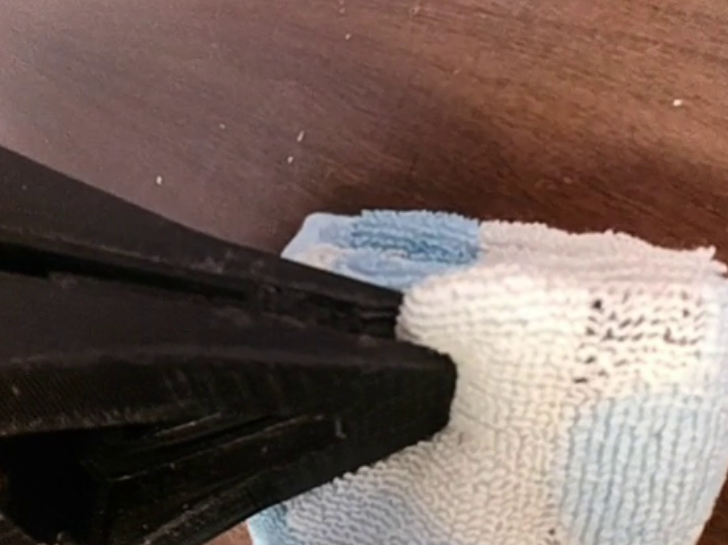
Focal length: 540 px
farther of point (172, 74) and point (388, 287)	point (172, 74)
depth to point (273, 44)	0.122 m
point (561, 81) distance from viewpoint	0.084 m
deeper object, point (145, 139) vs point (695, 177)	point (145, 139)
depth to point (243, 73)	0.128 m
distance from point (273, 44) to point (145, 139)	0.059 m
